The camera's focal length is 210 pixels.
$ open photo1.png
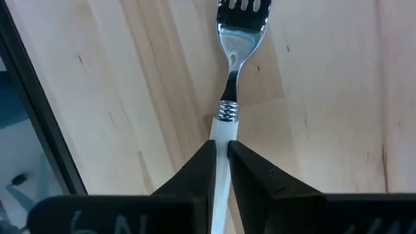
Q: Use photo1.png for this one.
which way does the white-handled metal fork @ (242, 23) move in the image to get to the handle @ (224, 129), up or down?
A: down
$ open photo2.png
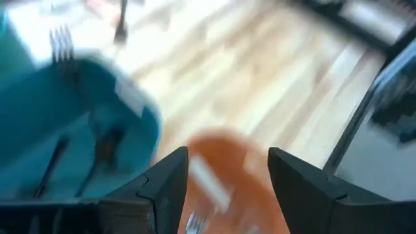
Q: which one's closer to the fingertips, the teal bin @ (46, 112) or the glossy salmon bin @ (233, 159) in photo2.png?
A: glossy salmon bin
